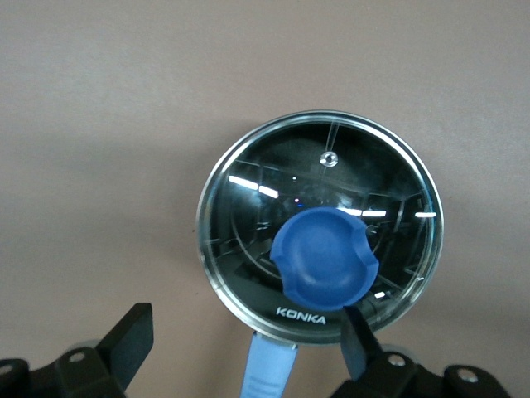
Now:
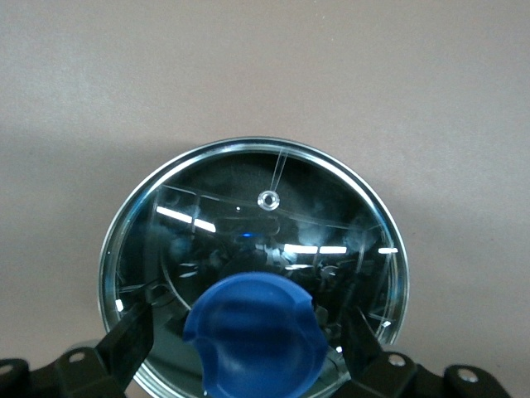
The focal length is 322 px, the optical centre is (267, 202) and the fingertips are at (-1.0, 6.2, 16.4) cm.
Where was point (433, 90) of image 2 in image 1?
[469, 68]
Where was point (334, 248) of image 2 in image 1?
[375, 212]
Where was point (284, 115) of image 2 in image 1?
[334, 96]
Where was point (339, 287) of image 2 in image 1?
[379, 244]
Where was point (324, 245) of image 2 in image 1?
[367, 209]
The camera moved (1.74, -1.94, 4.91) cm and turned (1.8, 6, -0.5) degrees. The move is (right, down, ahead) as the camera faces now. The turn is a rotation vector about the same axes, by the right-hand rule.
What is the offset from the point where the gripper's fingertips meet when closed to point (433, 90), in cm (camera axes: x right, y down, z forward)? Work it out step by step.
Same point in image 1: (469, 68)
Lens distortion: small
Corrected for the turn = (469, 68) rotated by (-1.8, -6, 0.5) degrees = (424, 88)
Disparity in x = 424 - 433 = -9 px, too small to triangulate
Depth by eye ≈ 25.1 cm
Right of the camera ≈ 13.1 cm
Down from the camera ≈ -8.8 cm
Offset = (right, down, depth) - fingertips = (13.1, -8.8, 25.1) - (-1.0, 6.2, 16.4) = (14.1, -15.0, 8.7) cm
Is that point where the fingertips would close? no
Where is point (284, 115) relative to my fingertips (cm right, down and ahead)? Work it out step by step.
Same point in image 1: (334, 96)
Lens distortion: small
Corrected for the turn = (334, 96) rotated by (-1.8, -6, 0.5) degrees = (300, 109)
Disparity in x = 300 - 284 = 16 px
Pixels from centre = 300 - 267 = 33 px
Depth = (focal length × move right - pixels from centre × move ahead) / disparity = (322 × 1.74 - 33 × 4.91) / 16 = (560.28 - 162.03) / 16 = 398.25 / 16 = 24.9 cm
Right of the camera = (x - centre x) × depth / focal length = (284 - 267) × 24.9 / 322 = 1.3 cm
Down from the camera = (y - centre y) × depth / focal length = (115 - 202) × 24.9 / 322 = -6.7 cm
Offset = (right, down, depth) - fingertips = (1.3, -6.7, 24.9) - (-1.0, 6.2, 16.4) = (2.3, -12.9, 8.5) cm
Is that point where the fingertips would close? no
